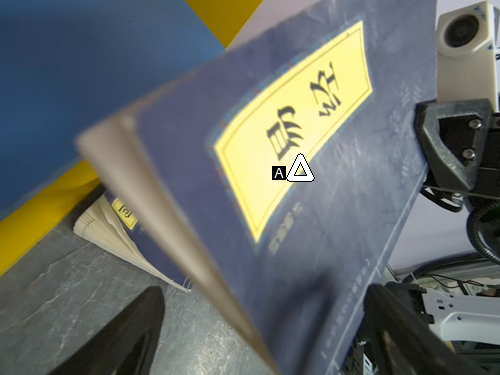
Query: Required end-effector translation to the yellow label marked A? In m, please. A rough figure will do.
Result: right by 0.01, up by 0.05, forward by 0.01
